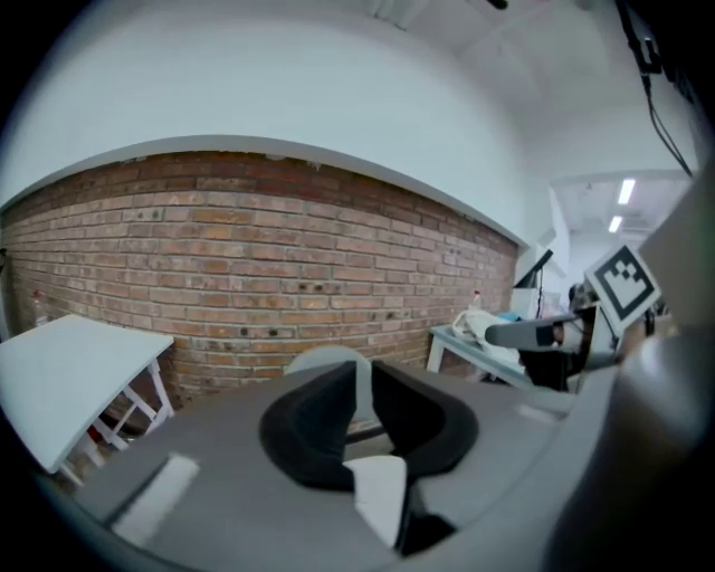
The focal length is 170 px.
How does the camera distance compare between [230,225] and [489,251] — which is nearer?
[230,225]

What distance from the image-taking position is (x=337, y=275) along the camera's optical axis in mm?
654

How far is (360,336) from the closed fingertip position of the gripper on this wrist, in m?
0.648

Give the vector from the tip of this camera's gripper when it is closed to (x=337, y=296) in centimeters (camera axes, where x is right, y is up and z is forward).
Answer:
(-9.6, -0.6, 55.5)

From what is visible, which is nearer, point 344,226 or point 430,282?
point 344,226

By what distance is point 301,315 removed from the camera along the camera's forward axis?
618 millimetres

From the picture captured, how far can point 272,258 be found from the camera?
1.812ft

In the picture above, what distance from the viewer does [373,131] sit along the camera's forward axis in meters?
0.479

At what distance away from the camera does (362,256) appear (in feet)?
2.245

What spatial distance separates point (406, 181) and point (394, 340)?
72.4 cm

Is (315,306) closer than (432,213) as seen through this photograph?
Yes

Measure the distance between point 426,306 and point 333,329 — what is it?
19.86 inches

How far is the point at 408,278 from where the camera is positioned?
0.790 metres

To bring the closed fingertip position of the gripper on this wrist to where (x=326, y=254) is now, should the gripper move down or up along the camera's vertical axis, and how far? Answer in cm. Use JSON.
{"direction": "up", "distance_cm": 15.9}

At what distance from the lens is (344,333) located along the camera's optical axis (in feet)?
2.284

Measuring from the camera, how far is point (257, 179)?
0.490 m

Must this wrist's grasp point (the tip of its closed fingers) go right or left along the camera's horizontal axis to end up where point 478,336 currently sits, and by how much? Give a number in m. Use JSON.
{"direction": "right", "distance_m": 0.509}

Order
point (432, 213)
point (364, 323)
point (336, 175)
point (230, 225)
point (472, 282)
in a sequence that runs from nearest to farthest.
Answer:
point (230, 225), point (336, 175), point (364, 323), point (432, 213), point (472, 282)

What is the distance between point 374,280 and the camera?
28.36 inches

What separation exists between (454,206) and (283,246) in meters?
0.827

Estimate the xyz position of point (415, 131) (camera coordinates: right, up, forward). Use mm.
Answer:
(228, 626, 542)

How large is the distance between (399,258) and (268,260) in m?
0.543

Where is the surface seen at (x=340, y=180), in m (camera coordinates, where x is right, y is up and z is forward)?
(-0.079, 0.401, 0.604)

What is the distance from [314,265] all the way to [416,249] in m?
0.485

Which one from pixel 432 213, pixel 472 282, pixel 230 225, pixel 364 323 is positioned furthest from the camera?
pixel 472 282

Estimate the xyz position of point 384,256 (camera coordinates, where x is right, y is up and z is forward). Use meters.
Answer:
(0.108, 0.111, 0.725)

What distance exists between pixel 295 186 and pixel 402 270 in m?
0.574
